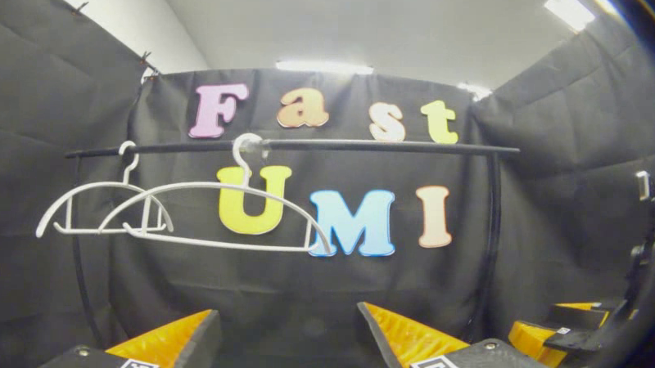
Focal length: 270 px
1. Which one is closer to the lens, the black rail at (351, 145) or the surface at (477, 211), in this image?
The black rail at (351, 145).
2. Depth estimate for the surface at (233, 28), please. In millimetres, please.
2245 millimetres.
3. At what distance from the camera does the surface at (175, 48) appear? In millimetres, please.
1932 millimetres.
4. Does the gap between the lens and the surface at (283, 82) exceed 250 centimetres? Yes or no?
No.
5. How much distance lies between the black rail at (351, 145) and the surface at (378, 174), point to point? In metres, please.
0.771 metres.
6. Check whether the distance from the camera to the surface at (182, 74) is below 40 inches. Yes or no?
No.
